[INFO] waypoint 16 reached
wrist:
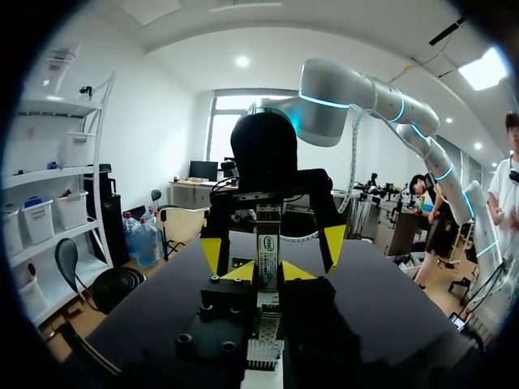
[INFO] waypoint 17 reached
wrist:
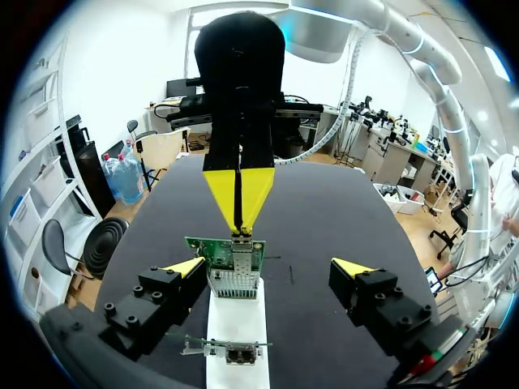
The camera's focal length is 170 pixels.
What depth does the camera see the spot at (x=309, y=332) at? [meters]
0.18
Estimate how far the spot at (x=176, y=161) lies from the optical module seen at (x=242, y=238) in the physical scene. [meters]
0.50
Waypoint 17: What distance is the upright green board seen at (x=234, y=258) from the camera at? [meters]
0.14
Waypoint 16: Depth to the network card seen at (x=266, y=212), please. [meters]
0.12
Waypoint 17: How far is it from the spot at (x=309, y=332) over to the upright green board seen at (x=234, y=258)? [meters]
0.18
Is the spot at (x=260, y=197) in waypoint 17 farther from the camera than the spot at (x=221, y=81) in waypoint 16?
No
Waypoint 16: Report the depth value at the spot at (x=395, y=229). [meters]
1.44
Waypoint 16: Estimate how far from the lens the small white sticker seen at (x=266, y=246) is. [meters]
0.12
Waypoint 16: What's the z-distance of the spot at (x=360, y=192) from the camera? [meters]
2.36
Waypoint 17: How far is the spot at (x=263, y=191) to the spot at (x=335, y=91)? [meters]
3.00
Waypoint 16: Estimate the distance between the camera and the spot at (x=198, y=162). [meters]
3.07
